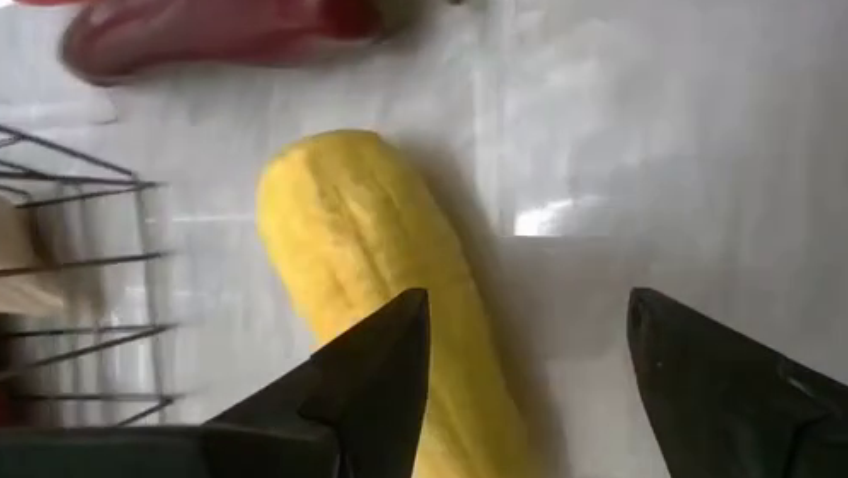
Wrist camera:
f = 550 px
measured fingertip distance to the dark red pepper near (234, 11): 4 inches
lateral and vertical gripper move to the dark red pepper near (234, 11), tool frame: left: 3 inches; up: 2 inches
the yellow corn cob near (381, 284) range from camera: 5 inches
